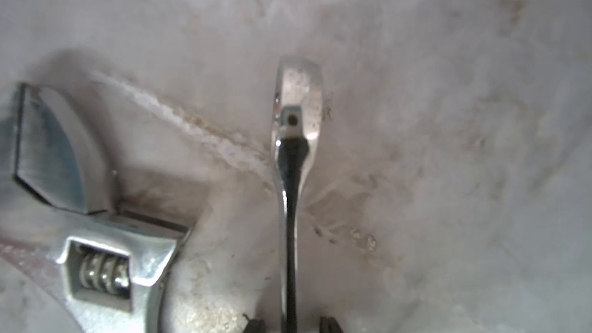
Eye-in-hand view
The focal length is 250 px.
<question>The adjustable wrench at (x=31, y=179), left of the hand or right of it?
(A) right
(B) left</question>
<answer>B</answer>
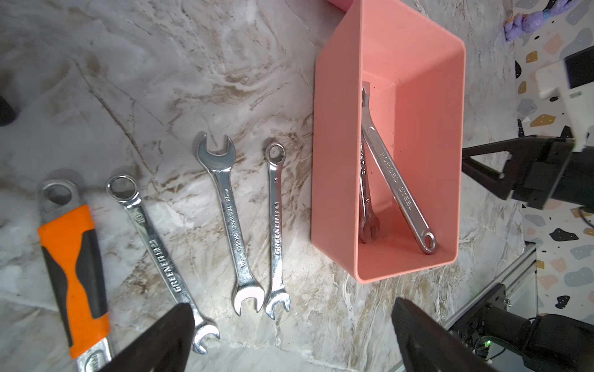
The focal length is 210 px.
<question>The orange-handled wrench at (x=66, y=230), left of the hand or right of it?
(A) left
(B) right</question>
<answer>A</answer>
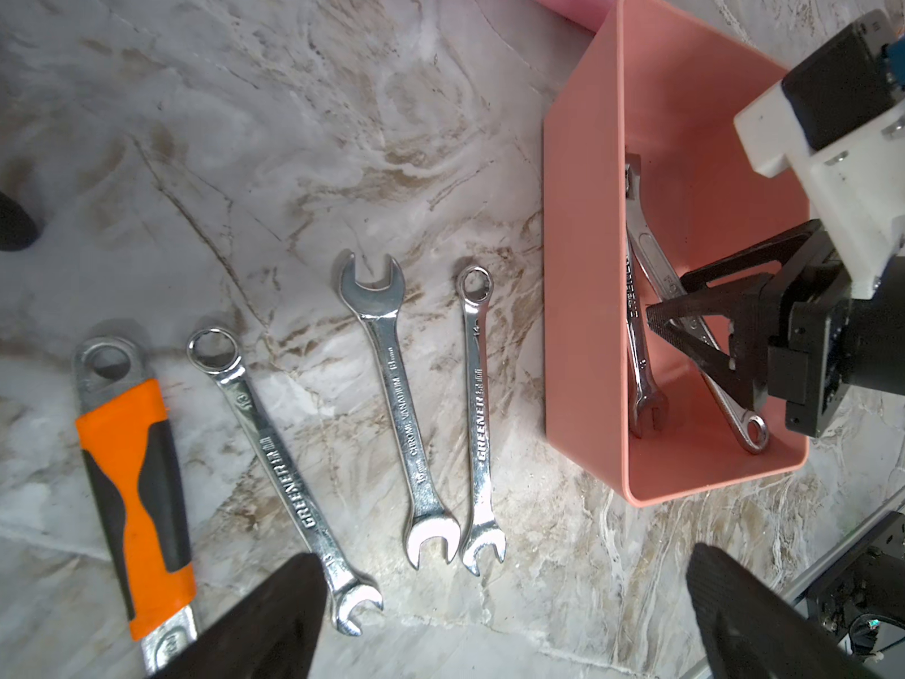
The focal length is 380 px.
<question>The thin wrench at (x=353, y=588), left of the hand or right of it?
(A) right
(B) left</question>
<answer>B</answer>
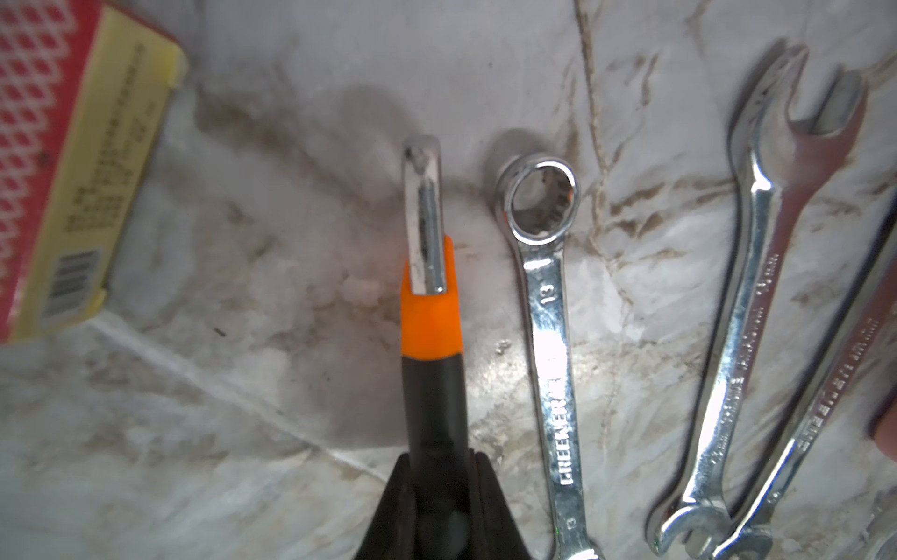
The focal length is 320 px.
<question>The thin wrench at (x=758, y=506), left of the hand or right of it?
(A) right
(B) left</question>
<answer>A</answer>
